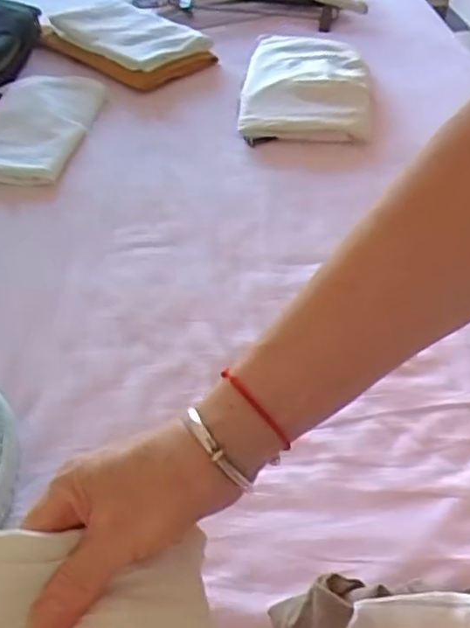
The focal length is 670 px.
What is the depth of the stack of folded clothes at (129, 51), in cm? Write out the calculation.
Endpoints: (51, 13), (196, 71)
Real span ~ 24.8 cm
Span in the image = sqrt((196 - 51)**2 + (71 - 13)**2) = 156 px
Distance = focal length * real span / span in the image = 670 * 24.8 / 156 = 106.5 cm
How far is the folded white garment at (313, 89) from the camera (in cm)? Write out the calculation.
Endpoints: (241, 89), (372, 89)
Real span ~ 18.8 cm
Span in the image = 372 - 241 = 131 px
Distance = focal length * real span / span in the image = 670 * 18.8 / 131 = 96.2 cm
